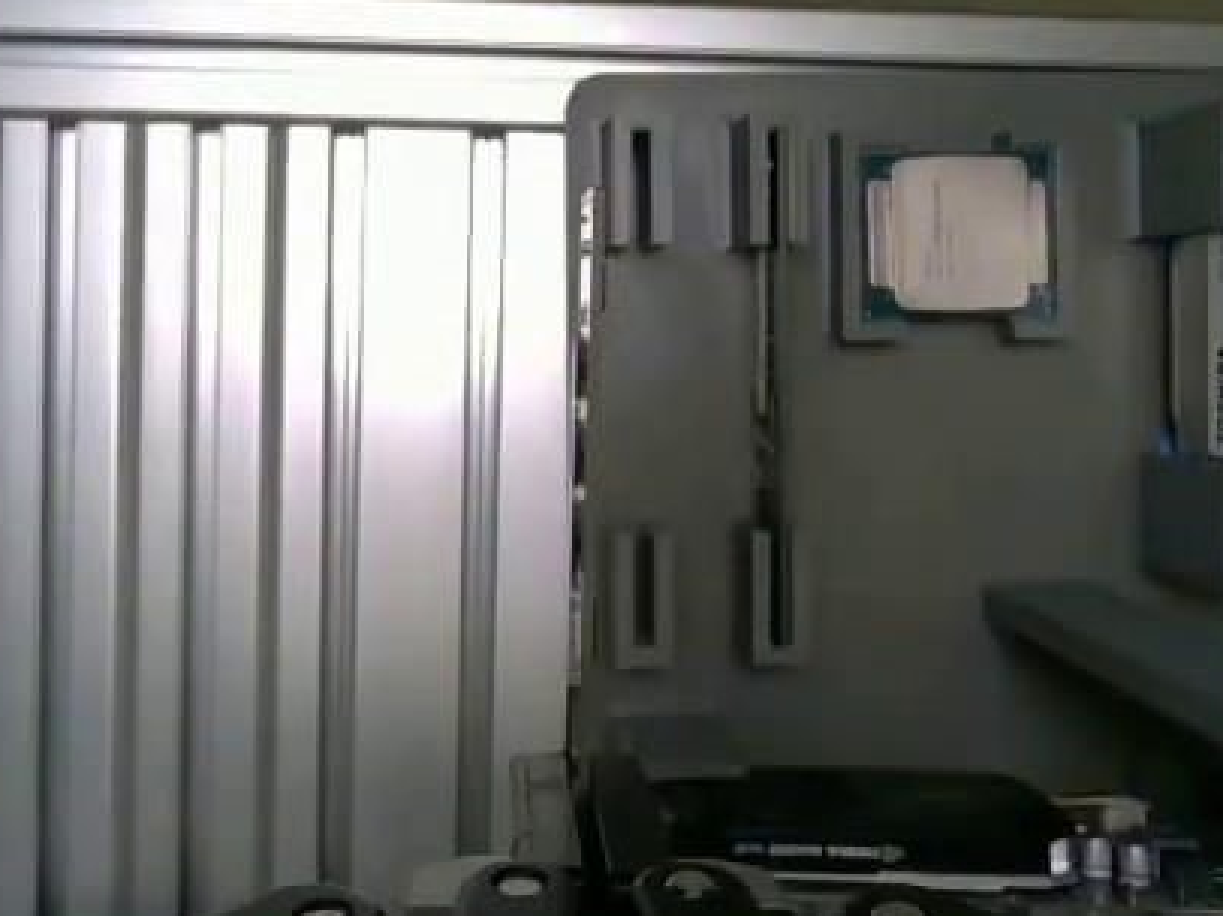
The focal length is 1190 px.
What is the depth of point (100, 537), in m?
0.332
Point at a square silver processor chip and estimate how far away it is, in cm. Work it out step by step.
Pixel: (956, 224)
Endpoints: (869, 233), (1046, 233)
Apparent size = 1046 - 869 = 177 px
Actual size ~ 4.9 cm
Depth = focal length * actual size / apparent size = 1190 * 4.9 / 177 = 32.9 cm
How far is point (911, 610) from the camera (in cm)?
33.3
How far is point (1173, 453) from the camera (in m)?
0.326
